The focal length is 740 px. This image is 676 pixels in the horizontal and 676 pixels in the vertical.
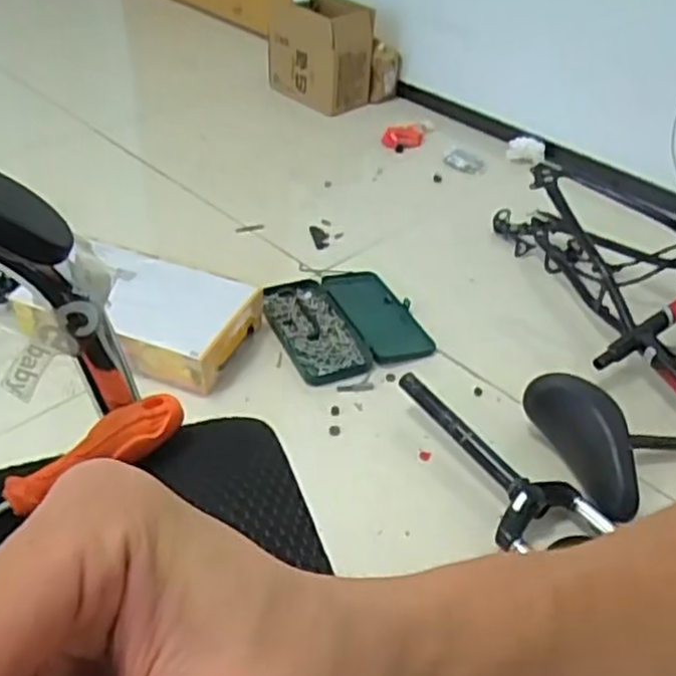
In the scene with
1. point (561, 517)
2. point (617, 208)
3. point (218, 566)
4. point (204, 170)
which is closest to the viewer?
point (218, 566)

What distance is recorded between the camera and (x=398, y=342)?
49.21 inches

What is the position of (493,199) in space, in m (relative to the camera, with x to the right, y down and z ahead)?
(0.350, -0.311, 1.648)

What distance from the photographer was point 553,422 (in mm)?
1061

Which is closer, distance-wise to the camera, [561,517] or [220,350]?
[561,517]

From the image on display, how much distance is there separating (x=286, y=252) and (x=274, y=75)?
69.4 centimetres

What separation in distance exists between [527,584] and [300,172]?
1614 millimetres

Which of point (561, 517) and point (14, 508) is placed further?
point (561, 517)

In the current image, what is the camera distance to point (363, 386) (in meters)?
1.178

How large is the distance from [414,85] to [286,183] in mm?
566

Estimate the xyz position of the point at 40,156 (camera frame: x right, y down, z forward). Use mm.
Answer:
(-727, -445, 1813)

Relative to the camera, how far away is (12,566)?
0.126 m

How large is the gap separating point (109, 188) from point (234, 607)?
1.863 metres

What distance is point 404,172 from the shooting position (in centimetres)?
171.3

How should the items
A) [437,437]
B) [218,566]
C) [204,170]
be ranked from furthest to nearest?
[204,170], [437,437], [218,566]

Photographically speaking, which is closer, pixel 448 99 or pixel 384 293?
pixel 384 293

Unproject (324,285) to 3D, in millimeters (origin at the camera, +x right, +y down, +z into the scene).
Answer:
(-24, -96, 1356)

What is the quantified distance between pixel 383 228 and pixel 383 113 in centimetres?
52.9

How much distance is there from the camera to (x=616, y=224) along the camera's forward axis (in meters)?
1.410

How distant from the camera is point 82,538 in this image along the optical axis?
13.5 cm

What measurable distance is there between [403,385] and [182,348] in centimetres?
34.8

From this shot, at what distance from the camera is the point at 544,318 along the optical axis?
1.438 metres

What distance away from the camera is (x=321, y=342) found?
4.085 ft
